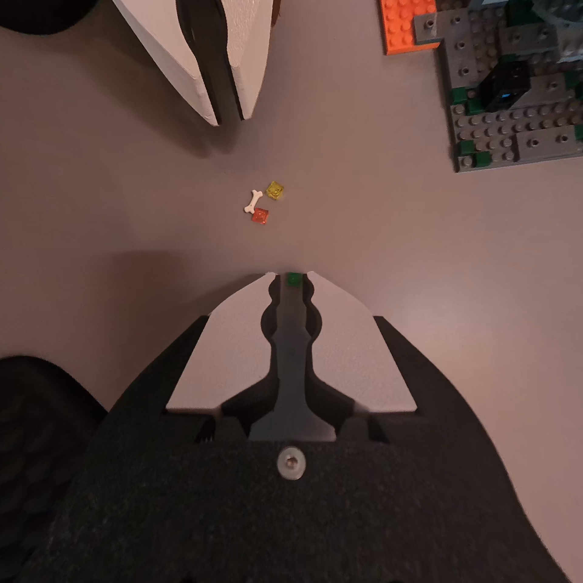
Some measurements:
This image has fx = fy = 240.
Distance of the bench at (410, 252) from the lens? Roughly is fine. 15 centimetres.
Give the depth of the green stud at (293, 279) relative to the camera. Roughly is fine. About 15 centimetres.
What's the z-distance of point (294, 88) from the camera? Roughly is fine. It's roughly 16 centimetres from the lens.
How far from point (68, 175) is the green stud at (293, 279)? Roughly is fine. Best guess: 16 centimetres.
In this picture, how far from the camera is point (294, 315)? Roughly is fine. It's roughly 15 centimetres from the lens.
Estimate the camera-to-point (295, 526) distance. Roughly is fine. Estimated at 4 centimetres.
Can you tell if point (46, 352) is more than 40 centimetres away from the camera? no
